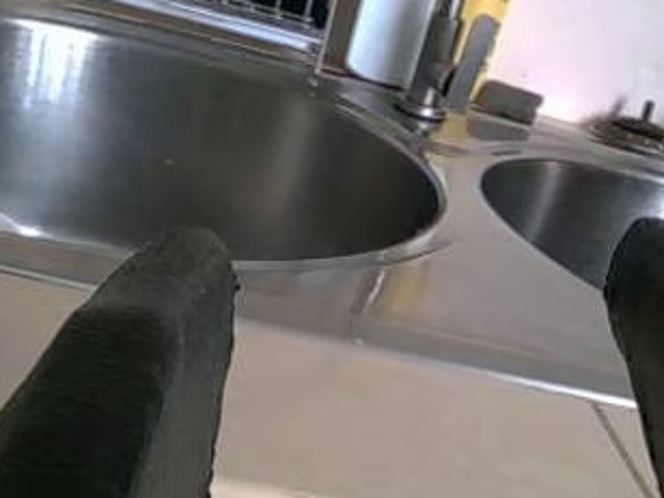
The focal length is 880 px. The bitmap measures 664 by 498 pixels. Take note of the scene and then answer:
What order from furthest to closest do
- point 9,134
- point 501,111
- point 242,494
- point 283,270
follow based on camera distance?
1. point 501,111
2. point 9,134
3. point 283,270
4. point 242,494

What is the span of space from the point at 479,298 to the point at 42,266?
0.522 ft

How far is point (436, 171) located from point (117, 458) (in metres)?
0.453

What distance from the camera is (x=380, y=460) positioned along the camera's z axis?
204mm

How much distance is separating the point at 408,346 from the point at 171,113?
0.388 metres

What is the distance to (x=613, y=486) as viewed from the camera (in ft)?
0.716

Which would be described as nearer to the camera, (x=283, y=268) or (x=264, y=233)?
(x=283, y=268)

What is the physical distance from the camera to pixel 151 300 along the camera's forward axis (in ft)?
0.260

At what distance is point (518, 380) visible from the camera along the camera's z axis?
25.9 centimetres

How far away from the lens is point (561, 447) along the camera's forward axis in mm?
230

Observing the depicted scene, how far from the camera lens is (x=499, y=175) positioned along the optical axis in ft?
1.851

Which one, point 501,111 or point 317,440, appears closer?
point 317,440

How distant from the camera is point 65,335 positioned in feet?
0.243

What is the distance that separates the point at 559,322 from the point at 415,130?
0.273 m

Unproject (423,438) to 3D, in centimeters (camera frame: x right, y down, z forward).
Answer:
(2.3, 4.6, 21.7)

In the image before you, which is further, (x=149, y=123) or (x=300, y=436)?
(x=149, y=123)

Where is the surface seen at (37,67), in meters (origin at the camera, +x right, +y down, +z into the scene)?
(-0.194, -0.120, 0.575)

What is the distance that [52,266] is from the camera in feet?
0.830

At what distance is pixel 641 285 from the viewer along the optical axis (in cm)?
9.5

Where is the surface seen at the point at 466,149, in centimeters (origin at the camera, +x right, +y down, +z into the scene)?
(8.8, -6.5, 56.5)

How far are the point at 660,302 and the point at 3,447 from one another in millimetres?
62

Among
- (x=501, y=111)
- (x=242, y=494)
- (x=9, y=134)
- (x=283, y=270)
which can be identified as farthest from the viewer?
(x=501, y=111)

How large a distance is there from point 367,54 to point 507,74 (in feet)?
0.447
